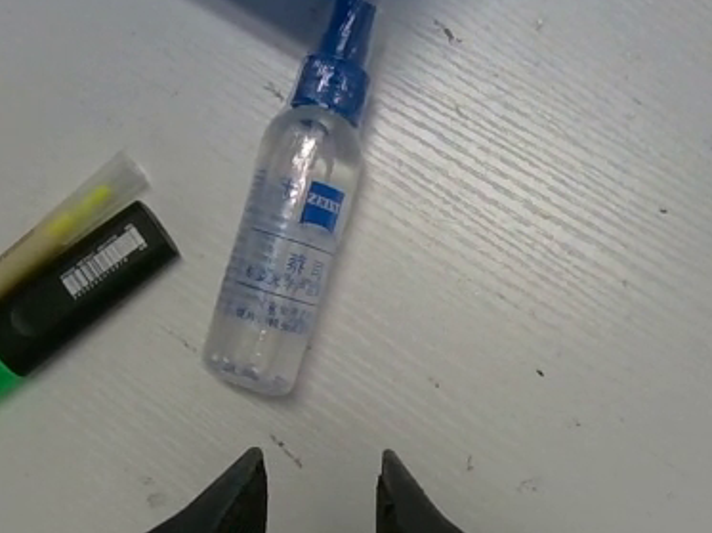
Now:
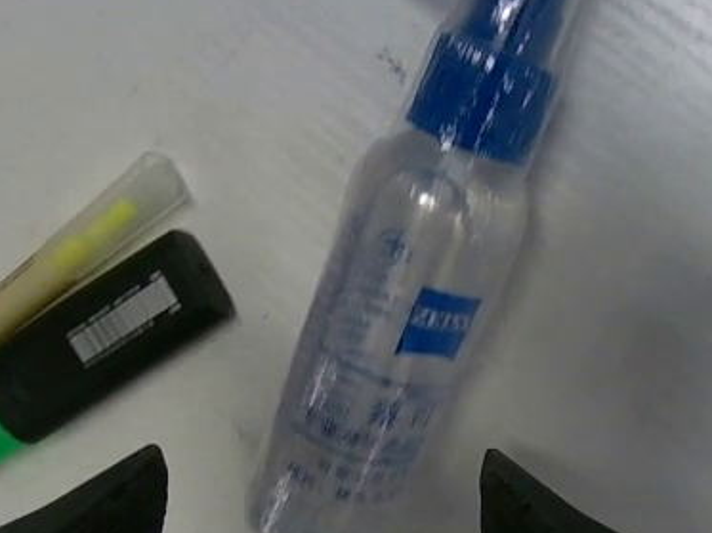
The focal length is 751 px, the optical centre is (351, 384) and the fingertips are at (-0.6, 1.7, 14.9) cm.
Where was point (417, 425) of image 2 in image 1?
[314, 276]
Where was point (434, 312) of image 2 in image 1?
[319, 197]
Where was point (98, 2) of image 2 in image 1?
[82, 69]
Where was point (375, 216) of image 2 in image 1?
[277, 156]
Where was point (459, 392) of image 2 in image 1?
[335, 265]
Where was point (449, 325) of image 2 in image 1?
[328, 207]
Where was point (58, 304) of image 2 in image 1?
[50, 262]
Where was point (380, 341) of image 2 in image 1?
[290, 216]
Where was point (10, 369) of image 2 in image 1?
[11, 313]
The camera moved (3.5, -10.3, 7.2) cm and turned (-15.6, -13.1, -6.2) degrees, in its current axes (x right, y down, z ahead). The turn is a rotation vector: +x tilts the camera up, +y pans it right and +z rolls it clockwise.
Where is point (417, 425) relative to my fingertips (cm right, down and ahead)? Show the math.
Match in image 1: (314, 276)
Lens distortion: small
Corrected for the turn = (314, 276) rotated by (15.6, 13.1, 6.2) degrees = (517, 55)
Parallax in y = 55 - 425 = -370 px
Pixels from centre = 55 - 384 = -329 px
Depth = (focal length × move down - pixels from centre × move ahead) / parallax = (751 × (-10.3) - (-329) × 7.2) / (-370) = (-7735.3 - (-2368.8)) / (-370) = -5366.5 / (-370) = 14.5 cm
Right of the camera = (x - centre x) × depth / focal length = (417 - 351) × 14.5 / 751 = 1.3 cm
Down from the camera = (y - centre y) × depth / focal length = (425 - 384) × 14.5 / 751 = 0.8 cm
From the fingertips = (right, down, depth) - fingertips = (1.3, 0.8, 14.5) - (-0.6, 1.7, 14.9) = (1.9, -0.9, -0.4) cm
Would the fingertips close on that exact spot? yes
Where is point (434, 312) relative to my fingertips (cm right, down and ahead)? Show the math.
Match in image 1: (319, 197)
Lens distortion: small
Corrected for the turn = (319, 197) rotated by (15.6, 13.1, 6.2) degrees = (535, -42)
Parallax in y = -42 - 312 = -354 px
Pixels from centre = -42 - 384 = -426 px
Depth = (focal length × move down - pixels from centre × move ahead) / parallax = (751 × (-10.3) - (-426) × 7.2) / (-354) = (-7735.3 - (-3067.2)) / (-354) = -4668.1 / (-354) = 13.2 cm
Right of the camera = (x - centre x) × depth / focal length = (434 - 351) × 13.2 / 751 = 1.5 cm
Down from the camera = (y - centre y) × depth / focal length = (312 - 384) × 13.2 / 751 = -1.3 cm
From the fingertips = (right, down, depth) - fingertips = (1.5, -1.3, 13.2) - (-0.6, 1.7, 14.9) = (2.1, -3.0, -1.7) cm
Would the fingertips close on that exact spot? no
